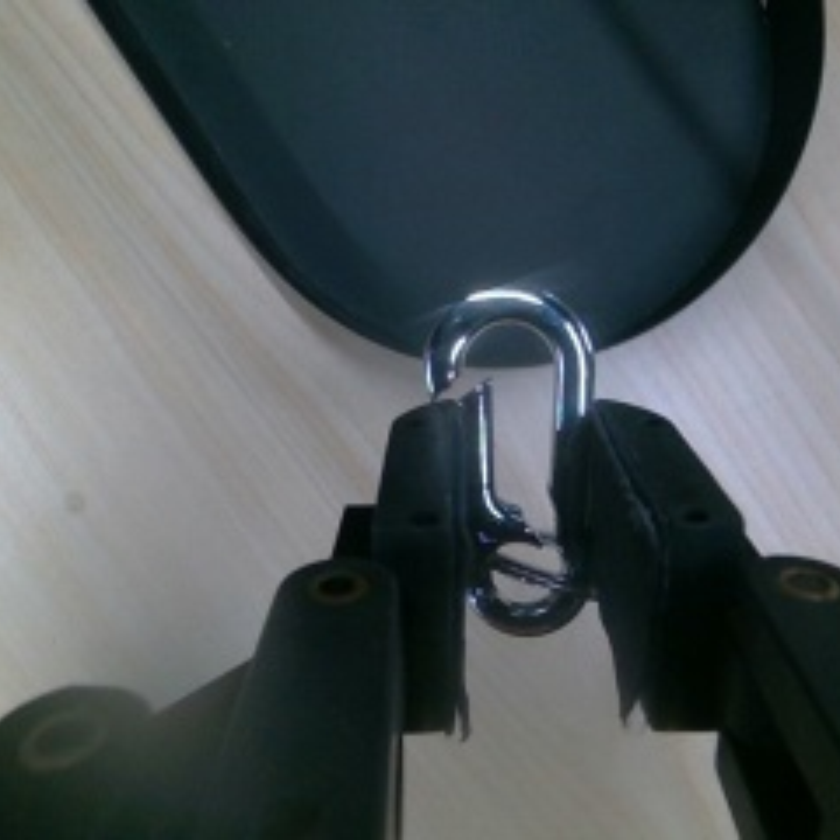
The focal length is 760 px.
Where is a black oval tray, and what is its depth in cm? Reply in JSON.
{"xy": [768, 194], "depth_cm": 19.3}
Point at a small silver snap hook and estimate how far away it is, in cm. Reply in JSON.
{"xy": [512, 456], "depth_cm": 21.8}
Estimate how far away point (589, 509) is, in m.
0.107
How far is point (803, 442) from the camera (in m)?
0.217
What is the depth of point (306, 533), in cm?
22.0
